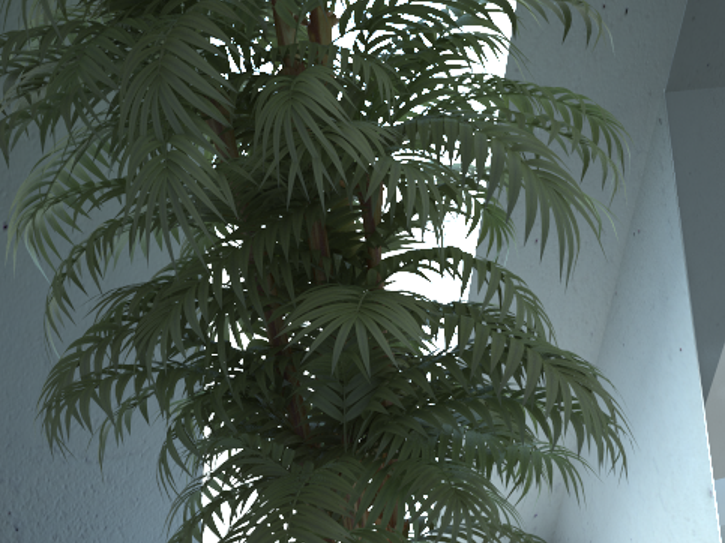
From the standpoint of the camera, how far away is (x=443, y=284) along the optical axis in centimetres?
345

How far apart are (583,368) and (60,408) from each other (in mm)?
668

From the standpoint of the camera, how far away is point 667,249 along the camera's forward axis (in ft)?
10.6

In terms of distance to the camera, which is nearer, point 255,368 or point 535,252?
point 255,368

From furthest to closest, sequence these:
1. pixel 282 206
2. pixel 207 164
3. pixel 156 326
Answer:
pixel 282 206
pixel 156 326
pixel 207 164

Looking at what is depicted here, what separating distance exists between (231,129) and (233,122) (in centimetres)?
3

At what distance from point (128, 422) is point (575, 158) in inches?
58.4

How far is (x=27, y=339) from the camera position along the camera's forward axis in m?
2.92

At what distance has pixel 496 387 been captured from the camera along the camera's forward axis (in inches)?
66.0

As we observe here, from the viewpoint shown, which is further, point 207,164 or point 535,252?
point 535,252

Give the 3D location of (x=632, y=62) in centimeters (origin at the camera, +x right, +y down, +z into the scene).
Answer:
(63, -49, 306)

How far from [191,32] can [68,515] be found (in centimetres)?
190

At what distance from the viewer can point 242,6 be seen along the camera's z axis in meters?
1.73

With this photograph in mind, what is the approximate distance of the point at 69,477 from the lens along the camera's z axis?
10.5 ft

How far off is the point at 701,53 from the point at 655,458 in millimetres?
1074

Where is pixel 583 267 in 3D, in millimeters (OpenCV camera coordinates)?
(569, -10, 3400)

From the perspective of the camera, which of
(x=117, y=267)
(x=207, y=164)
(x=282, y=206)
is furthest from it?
(x=117, y=267)

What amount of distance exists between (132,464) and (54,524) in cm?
24

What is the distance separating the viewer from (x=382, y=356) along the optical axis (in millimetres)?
1867

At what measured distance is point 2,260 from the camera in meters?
2.79

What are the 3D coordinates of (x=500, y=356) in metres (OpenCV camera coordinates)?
(0.17, 0.10, 1.62)

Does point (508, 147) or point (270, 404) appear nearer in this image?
point (508, 147)

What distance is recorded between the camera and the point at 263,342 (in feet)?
6.86
